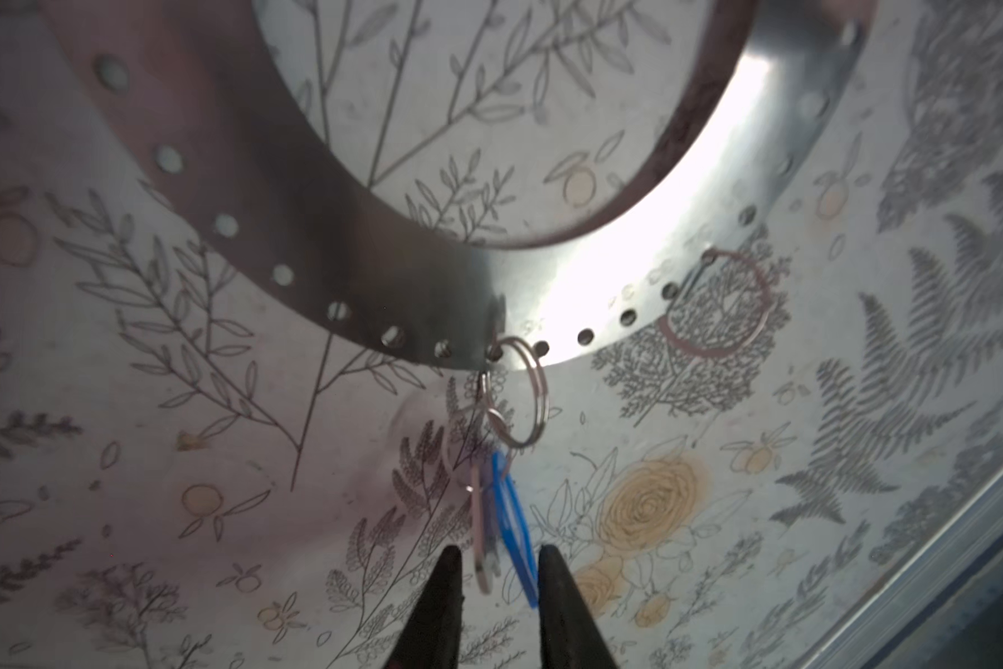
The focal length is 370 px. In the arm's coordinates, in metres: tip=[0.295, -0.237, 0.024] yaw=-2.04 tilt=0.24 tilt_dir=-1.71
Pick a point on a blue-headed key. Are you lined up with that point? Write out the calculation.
Blue-headed key: pixel (514, 527)
Where the gripper would land: (493, 544)
Offset right in the image ~ 0.006 m
Offset up in the image ~ 0.003 m
Image right, in the arm's axes = (cos(yaw), sin(yaw)) = (cos(-2.04), sin(-2.04)) = (-0.452, -0.892)
Image up, in the arm's axes = (-sin(yaw), cos(yaw)) = (0.892, -0.452)
Move = offset right * image right + offset up * image up = 0.006 * (-0.452, -0.892) + 0.003 * (0.892, -0.452) = (0.000, -0.007) m
Target = tip + move = (0.295, -0.237) + (0.000, -0.007) = (0.295, -0.244) m
Length of the move = sqrt(0.000**2 + (-0.007)**2) = 0.007 m
Lined up (within 0.02 m)? 0.007 < 0.02, so yes
